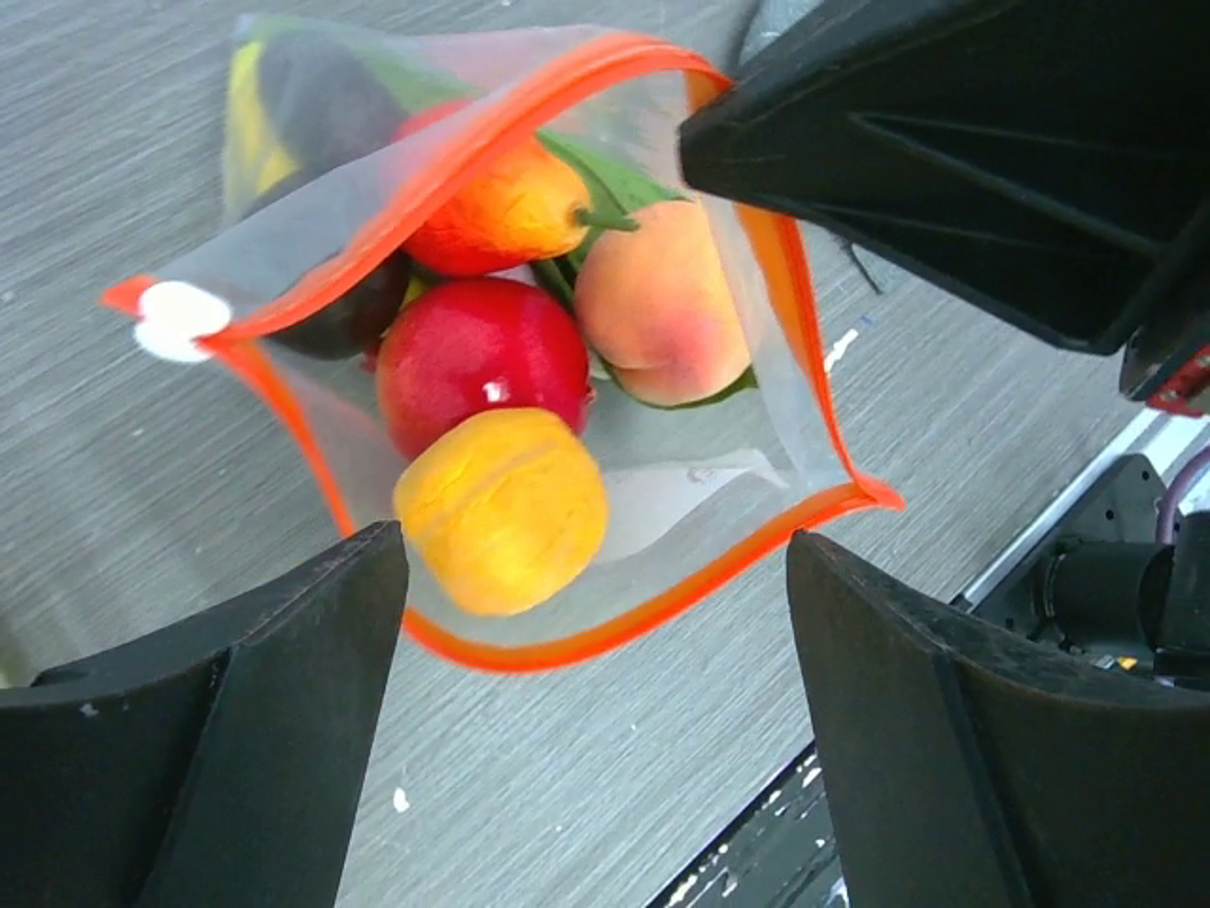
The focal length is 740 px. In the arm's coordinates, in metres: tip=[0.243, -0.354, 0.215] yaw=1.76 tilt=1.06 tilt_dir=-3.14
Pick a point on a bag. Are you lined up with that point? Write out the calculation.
Bag: pixel (299, 297)
Where the gripper would land, going straight down: (531, 546)
Gap right in the picture ~ -0.059 m
Gap up in the picture ~ 0.048 m
Picture right, in the arm's axes = (cos(yaw), sin(yaw)) = (cos(1.76), sin(1.76)) = (-0.188, 0.982)
Picture up, in the arm's axes = (-sin(yaw), cos(yaw)) = (-0.982, -0.188)
Move = gap right * picture right + gap up * picture up = -0.059 * (-0.188, 0.982) + 0.048 * (-0.982, -0.188) = (-0.036, -0.067) m
Goal = tip + move = (0.243, -0.354) + (-0.036, -0.067) = (0.207, -0.421) m
Distance to move = sqrt((-0.036)**2 + (-0.067)**2) = 0.076 m
Lined up (within 0.02 m)? 0.076 >= 0.02, so no
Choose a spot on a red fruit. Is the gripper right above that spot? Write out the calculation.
Red fruit: pixel (481, 345)
Where the gripper would land, going straight down: (531, 546)
Gap right in the picture ~ -0.010 m
Gap up in the picture ~ 0.066 m
Picture right, in the arm's axes = (cos(yaw), sin(yaw)) = (cos(1.76), sin(1.76)) = (-0.188, 0.982)
Picture up, in the arm's axes = (-sin(yaw), cos(yaw)) = (-0.982, -0.188)
Move = gap right * picture right + gap up * picture up = -0.010 * (-0.188, 0.982) + 0.066 * (-0.982, -0.188) = (-0.063, -0.022) m
Goal = tip + move = (0.243, -0.354) + (-0.063, -0.022) = (0.180, -0.376) m
Distance to move = sqrt((-0.063)**2 + (-0.022)**2) = 0.067 m
Lined up (within 0.02 m)? 0.067 >= 0.02, so no
